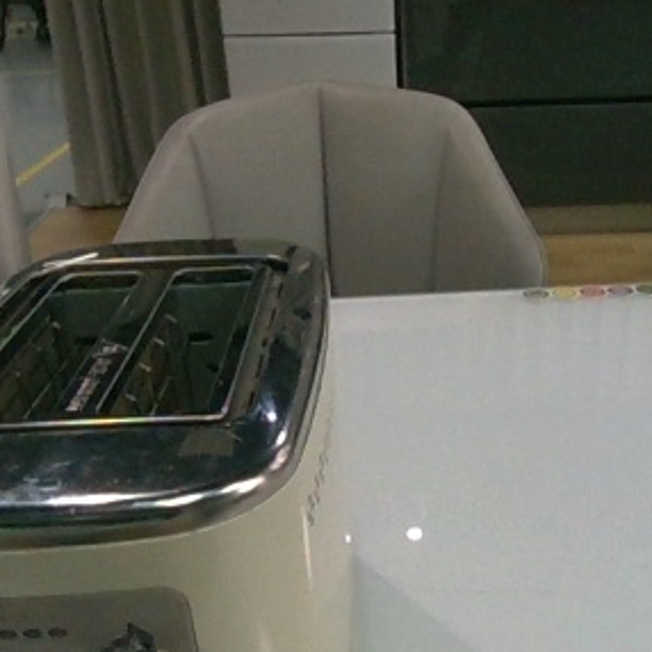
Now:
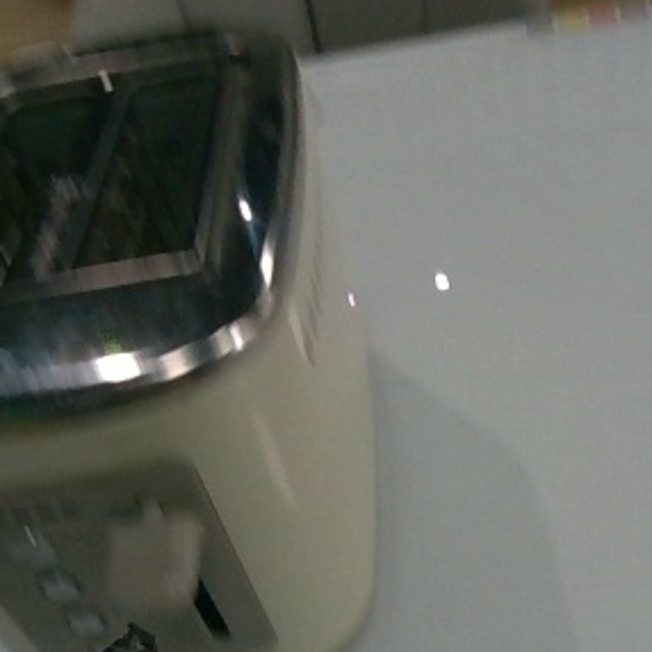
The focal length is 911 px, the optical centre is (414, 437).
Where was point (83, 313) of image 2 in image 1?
[106, 442]
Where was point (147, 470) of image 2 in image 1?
[140, 597]
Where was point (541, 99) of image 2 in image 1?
[534, 352]
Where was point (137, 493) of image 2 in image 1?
[126, 621]
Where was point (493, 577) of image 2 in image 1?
out of view
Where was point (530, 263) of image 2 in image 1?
[514, 490]
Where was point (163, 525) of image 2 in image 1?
out of view
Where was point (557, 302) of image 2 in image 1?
[538, 527]
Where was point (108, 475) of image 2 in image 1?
[101, 597]
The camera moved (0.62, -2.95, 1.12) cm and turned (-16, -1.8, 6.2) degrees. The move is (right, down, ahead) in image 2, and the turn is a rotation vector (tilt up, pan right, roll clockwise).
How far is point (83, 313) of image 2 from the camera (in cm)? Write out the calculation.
Same point in image 1: (106, 442)
Lens distortion: small
With the camera's turn undone = (106, 442) rotated by (16, 1.8, -6.2) degrees = (116, 216)
Parallax in y = 216 - 313 = -97 px
Pixels from centre = 216 - 437 = -221 px
Depth = (focal length * move down - pixels from centre * move ahead) / parallax = (911 * (-2.95) - (-221) * 1.12) / (-97) = (-2687.45 - (-247.52)) / (-97) = -2439.93 / (-97) = 25.2 cm
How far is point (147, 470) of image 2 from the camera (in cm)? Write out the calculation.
Same point in image 1: (140, 597)
Lens distortion: small
With the camera's turn undone = (140, 597) rotated by (16, 1.8, -6.2) degrees = (179, 367)
Parallax in y = 367 - 470 = -103 px
Pixels from centre = 367 - 437 = -70 px
Depth = (focal length * move down - pixels from centre * move ahead) / parallax = (911 * (-2.95) - (-70) * 1.12) / (-103) = (-2687.45 - (-78.4)) / (-103) = -2609.05 / (-103) = 25.3 cm
